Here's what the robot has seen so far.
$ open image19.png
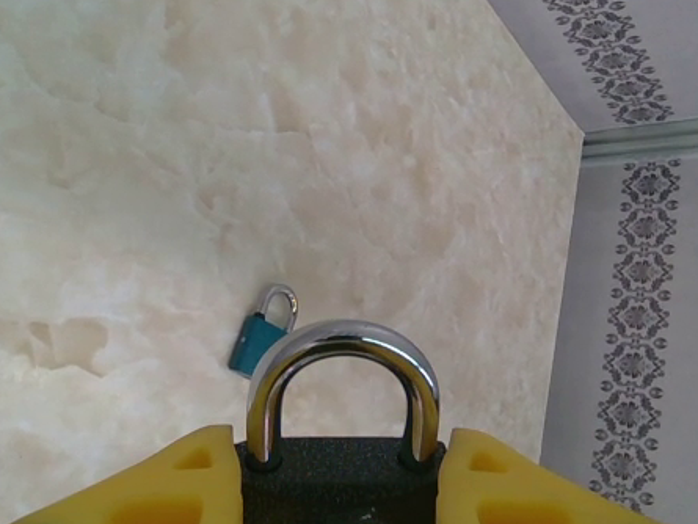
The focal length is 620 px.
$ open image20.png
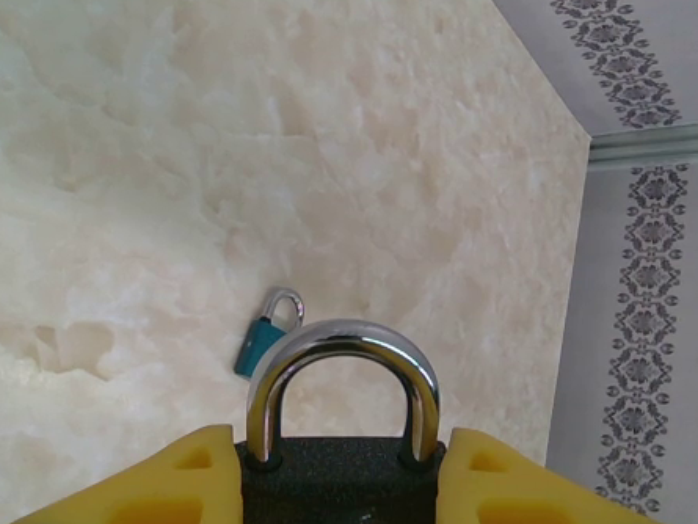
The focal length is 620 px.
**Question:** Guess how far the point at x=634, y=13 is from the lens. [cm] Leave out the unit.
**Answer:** 62.3

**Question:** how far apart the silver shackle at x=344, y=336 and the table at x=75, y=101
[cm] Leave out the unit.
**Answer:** 26.3

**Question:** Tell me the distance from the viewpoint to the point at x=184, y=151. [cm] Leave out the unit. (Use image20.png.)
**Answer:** 33.8

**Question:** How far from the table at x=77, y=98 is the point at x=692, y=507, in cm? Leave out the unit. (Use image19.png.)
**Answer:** 71.9

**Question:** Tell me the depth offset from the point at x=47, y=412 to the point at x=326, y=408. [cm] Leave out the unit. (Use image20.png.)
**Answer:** 14.8

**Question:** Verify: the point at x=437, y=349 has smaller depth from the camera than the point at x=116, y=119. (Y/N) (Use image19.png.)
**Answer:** N

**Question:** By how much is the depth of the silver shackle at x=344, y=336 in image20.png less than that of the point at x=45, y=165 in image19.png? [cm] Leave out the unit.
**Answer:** 20.3

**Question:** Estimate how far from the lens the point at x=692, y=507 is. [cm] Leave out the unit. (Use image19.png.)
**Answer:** 67.5

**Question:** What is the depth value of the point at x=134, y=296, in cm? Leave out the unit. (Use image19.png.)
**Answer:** 32.0

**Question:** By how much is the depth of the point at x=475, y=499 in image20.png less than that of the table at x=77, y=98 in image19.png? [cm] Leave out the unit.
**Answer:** 22.2

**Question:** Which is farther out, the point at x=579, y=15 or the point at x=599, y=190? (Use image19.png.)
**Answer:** point at x=599, y=190

